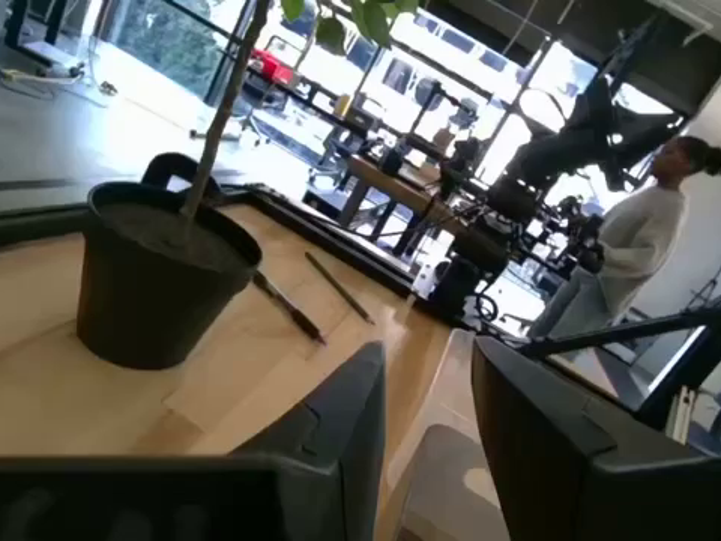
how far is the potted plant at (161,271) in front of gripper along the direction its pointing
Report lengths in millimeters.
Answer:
182 millimeters
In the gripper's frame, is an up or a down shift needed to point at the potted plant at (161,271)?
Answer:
down
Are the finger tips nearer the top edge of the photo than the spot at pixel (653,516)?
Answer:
yes
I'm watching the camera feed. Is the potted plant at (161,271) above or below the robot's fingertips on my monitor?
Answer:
above
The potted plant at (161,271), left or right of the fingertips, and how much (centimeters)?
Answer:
14.5 centimeters to the left
